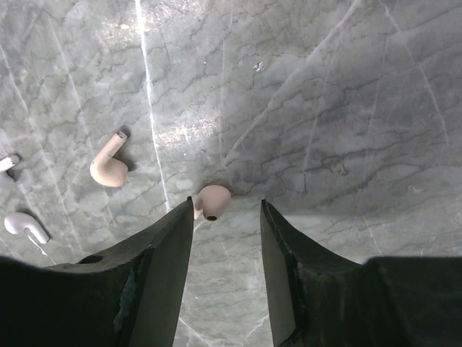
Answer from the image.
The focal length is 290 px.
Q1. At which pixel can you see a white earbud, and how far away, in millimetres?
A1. (25, 225), 197 millimetres

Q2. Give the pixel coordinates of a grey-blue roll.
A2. can't see any grey-blue roll

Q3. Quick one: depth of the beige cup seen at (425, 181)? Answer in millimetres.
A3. not in view

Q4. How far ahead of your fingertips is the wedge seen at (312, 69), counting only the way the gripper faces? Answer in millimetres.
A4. can't see any wedge

